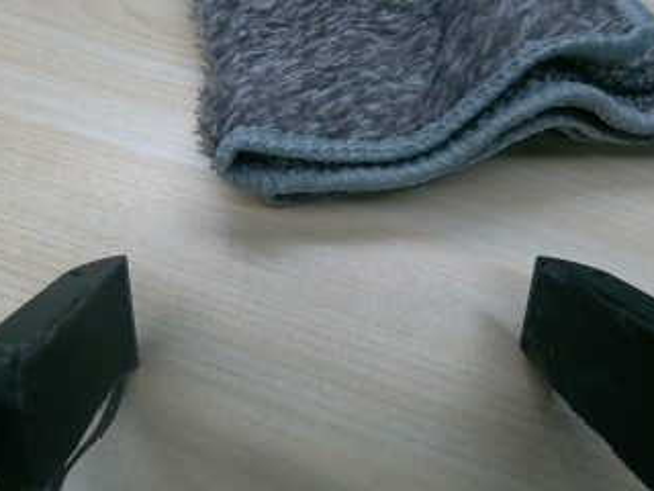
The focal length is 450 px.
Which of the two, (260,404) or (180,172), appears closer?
(260,404)

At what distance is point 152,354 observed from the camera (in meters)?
0.097

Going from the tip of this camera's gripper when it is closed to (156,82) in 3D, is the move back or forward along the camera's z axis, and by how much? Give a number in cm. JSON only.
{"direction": "forward", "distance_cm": 2.3}

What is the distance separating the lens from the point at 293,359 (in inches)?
3.88

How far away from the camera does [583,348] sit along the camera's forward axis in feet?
0.248

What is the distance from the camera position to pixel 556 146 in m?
0.133

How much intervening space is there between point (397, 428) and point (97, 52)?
0.144 metres

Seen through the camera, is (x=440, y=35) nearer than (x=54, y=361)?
No

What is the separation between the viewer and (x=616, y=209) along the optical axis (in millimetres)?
123

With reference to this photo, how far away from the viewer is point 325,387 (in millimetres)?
96

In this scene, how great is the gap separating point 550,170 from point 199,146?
9.9cm

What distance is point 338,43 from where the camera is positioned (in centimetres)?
12.3

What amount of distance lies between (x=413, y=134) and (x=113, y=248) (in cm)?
7.9

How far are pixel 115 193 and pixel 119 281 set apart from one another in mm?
48

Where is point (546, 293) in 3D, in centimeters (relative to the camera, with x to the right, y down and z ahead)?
(4.0, 0.9, 8.4)

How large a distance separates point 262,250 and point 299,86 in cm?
4.1

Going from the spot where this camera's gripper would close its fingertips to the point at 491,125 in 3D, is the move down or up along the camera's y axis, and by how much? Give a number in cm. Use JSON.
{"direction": "up", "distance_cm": 3.3}

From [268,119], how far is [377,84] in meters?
0.031

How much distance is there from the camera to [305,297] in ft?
0.346

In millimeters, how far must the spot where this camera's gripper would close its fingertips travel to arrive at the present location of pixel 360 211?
19

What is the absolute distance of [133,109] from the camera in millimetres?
130

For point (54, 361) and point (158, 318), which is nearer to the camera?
point (54, 361)

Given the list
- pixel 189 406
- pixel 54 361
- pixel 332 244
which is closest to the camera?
pixel 54 361

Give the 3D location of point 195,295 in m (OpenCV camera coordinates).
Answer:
(-0.031, 0.012, 0.104)

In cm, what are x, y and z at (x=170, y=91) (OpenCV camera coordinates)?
(-4.9, -4.8, 13.4)

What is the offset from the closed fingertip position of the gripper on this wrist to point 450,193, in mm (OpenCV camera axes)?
(34, -20, 10)

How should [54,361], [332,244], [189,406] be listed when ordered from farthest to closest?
[332,244], [189,406], [54,361]
